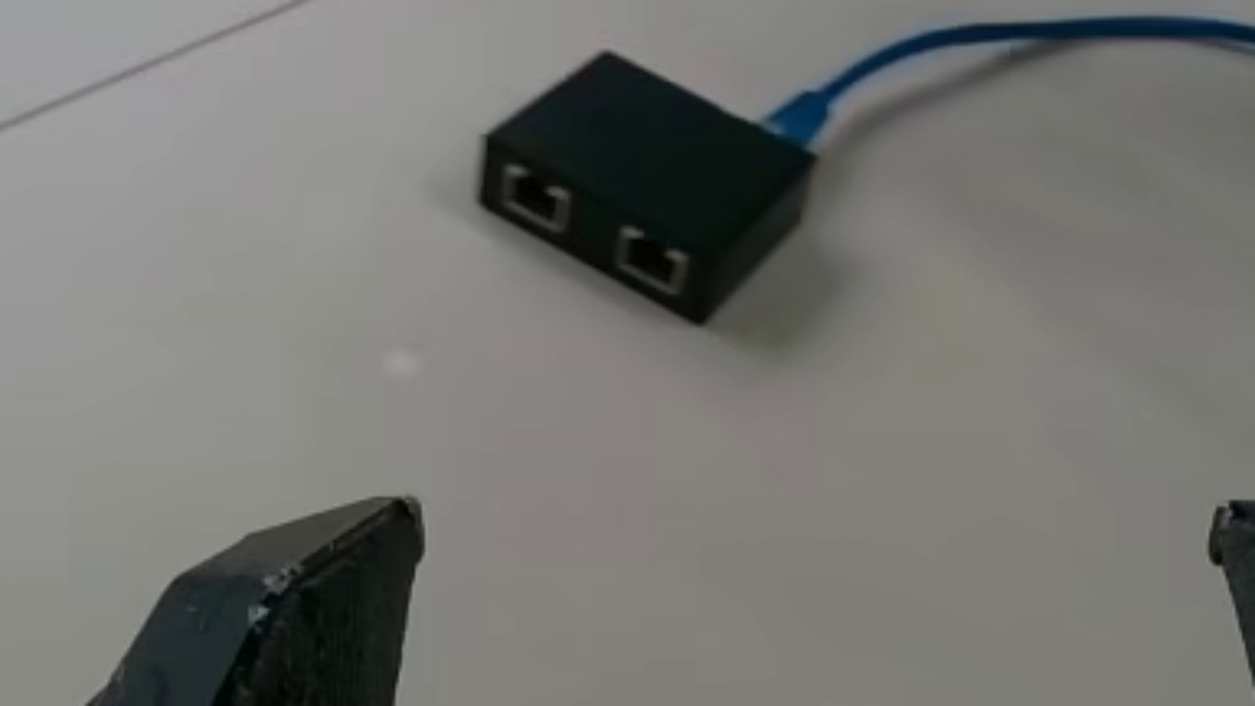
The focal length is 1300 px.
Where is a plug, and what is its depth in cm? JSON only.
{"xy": [648, 184], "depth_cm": 24.8}
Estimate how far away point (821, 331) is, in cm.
25.1
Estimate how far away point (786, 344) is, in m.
0.247
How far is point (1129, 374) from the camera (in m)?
0.257
